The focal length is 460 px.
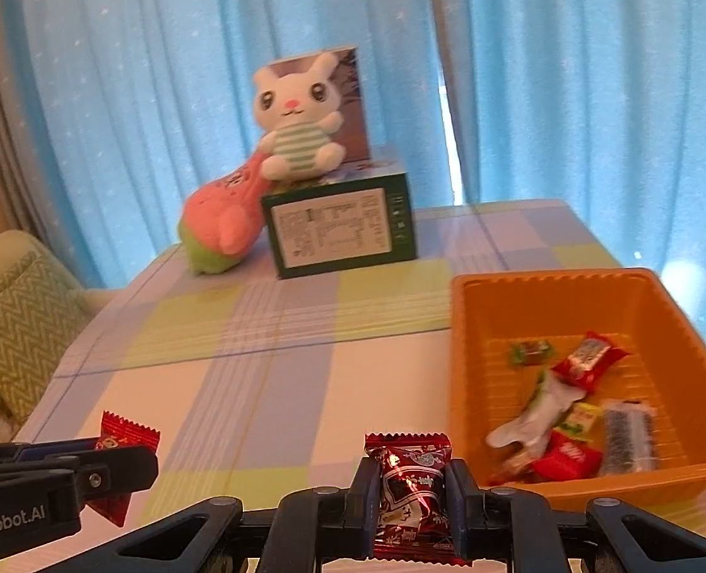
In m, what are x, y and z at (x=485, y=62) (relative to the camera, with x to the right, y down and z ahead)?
(0.233, -0.432, 0.801)

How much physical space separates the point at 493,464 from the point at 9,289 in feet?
4.452

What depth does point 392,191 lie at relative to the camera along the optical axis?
0.631 m

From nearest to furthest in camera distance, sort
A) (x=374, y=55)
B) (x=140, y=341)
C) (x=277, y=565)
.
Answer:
(x=277, y=565)
(x=140, y=341)
(x=374, y=55)

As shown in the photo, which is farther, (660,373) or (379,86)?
(379,86)

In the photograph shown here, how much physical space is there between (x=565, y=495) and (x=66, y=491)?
0.241 m

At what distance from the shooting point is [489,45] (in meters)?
0.788

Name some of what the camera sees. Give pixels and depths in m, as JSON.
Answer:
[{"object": "dark red candy", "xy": [411, 493], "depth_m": 0.122}]

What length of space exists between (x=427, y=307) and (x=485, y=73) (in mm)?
526

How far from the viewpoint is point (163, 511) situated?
1.146 ft

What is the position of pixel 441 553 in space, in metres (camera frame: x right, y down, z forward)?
(0.023, 0.072, 0.112)

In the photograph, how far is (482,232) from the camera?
72.3 centimetres

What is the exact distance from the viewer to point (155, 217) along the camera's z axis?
1.259 m

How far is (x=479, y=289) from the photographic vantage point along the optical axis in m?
0.461

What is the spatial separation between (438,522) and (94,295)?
1.460 meters

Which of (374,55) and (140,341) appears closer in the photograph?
(140,341)

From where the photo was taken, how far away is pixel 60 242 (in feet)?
4.681

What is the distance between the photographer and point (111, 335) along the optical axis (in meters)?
0.653
